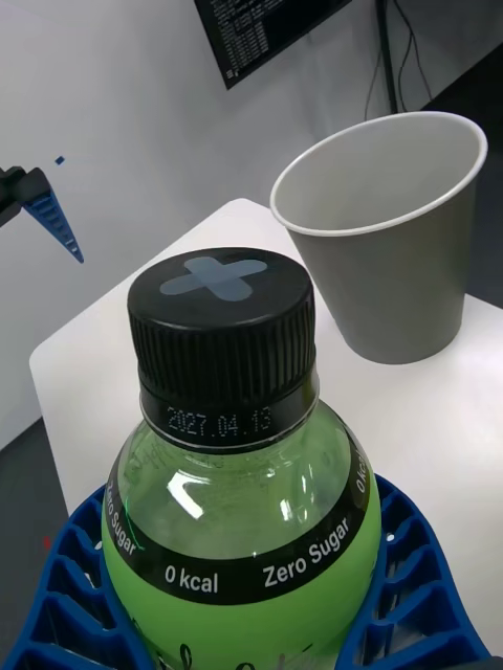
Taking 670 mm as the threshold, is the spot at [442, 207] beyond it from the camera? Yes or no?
No

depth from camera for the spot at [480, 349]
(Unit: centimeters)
49.1 cm

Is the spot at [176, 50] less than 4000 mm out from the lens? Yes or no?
Yes

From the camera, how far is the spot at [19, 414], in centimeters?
186.8 cm

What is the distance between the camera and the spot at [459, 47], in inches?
92.0 in

